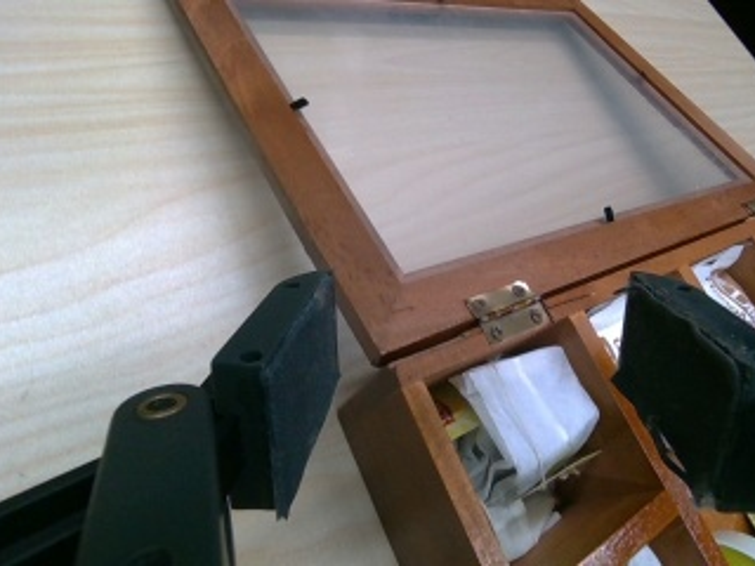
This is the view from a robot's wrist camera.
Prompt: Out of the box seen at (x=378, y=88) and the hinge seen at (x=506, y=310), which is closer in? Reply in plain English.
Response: It's the hinge.

